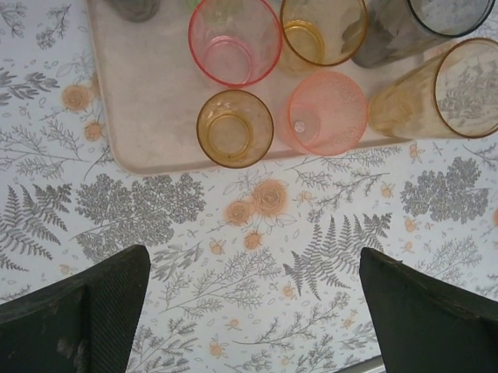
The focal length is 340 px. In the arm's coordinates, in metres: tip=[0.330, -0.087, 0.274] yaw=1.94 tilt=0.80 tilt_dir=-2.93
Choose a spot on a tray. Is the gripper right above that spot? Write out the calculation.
Tray: pixel (155, 89)
Going straight down, the gripper lands at: (220, 207)
Error right in the image ≈ -0.073 m
Error up in the image ≈ 0.135 m
Image right, in the arm's axes = (cos(yaw), sin(yaw)) = (cos(1.94), sin(1.94)) = (-0.361, 0.933)
Image up, in the arm's axes = (-sin(yaw), cos(yaw)) = (-0.933, -0.361)
Move = error right × image right + error up × image up = -0.073 × (-0.361, 0.933) + 0.135 × (-0.933, -0.361) = (-0.100, -0.117) m
Target = tip + move = (0.330, -0.087) + (-0.100, -0.117) = (0.230, -0.204) m
Length of the move = √((-0.100)² + (-0.117)²) = 0.154 m
Lined up (within 0.02 m)? 0.154 ≥ 0.02, so no
